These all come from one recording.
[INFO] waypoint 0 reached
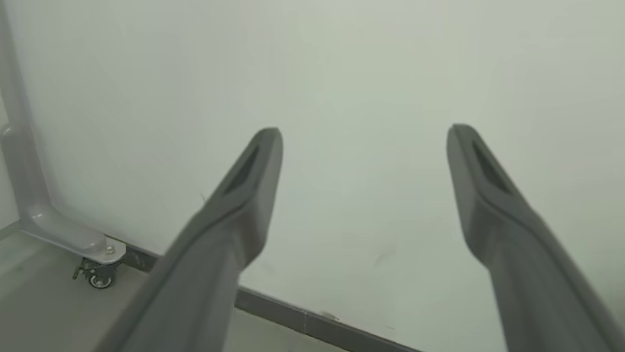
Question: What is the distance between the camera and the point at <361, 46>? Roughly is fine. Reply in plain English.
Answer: 40 cm or so.

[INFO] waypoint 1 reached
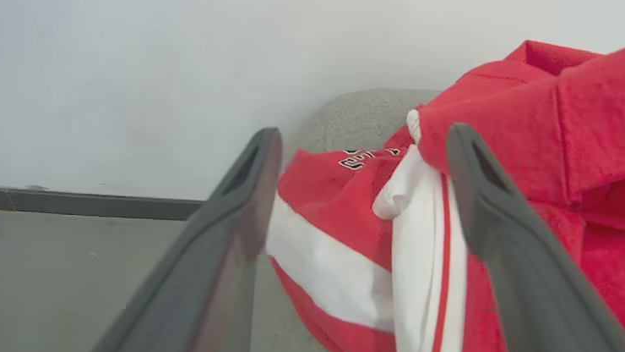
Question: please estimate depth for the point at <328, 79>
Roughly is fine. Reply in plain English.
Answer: Roughly 44 cm.

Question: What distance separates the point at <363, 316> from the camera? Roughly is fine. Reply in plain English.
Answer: The depth is 20 cm.

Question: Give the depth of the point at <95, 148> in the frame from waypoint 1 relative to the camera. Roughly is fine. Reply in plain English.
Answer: That's 46 cm.

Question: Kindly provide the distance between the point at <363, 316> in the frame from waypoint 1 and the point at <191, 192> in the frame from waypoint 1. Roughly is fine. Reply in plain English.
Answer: Somewhere around 36 cm.

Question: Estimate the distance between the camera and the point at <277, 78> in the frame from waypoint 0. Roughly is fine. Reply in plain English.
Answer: About 44 cm.

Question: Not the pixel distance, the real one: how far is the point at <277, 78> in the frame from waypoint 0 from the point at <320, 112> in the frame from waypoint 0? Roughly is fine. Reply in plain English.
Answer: ~6 cm

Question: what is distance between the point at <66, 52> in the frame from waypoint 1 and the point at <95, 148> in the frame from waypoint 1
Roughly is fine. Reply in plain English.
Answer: My estimate is 11 cm.

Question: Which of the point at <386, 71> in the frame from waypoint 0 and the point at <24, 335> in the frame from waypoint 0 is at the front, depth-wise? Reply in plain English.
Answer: The point at <386, 71> in the frame from waypoint 0 is nearer.

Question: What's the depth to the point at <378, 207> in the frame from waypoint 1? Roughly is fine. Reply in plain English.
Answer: Around 22 cm.

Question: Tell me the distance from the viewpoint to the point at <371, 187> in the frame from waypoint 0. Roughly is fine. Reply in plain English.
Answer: The depth is 45 cm.

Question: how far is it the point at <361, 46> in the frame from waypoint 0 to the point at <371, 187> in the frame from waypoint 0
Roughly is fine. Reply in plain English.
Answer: Around 15 cm.

